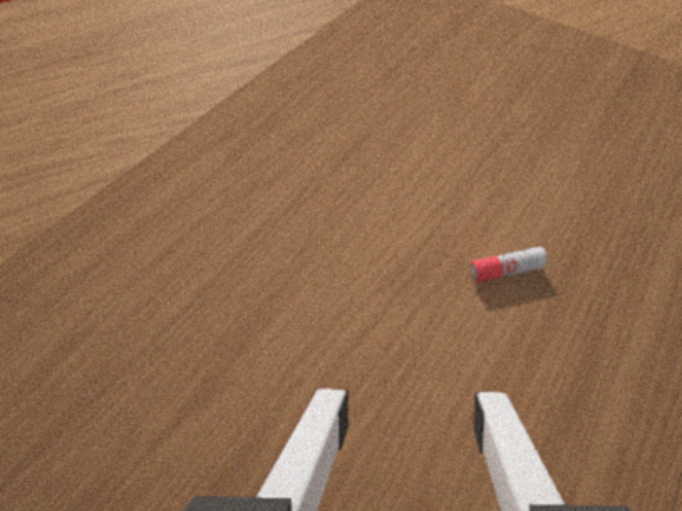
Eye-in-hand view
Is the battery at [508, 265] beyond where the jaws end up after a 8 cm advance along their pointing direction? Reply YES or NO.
YES
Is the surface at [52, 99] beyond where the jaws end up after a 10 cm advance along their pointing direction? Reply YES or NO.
YES
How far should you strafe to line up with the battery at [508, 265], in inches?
right by 2.5 in
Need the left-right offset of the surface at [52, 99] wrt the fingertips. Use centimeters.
left by 30.1 cm
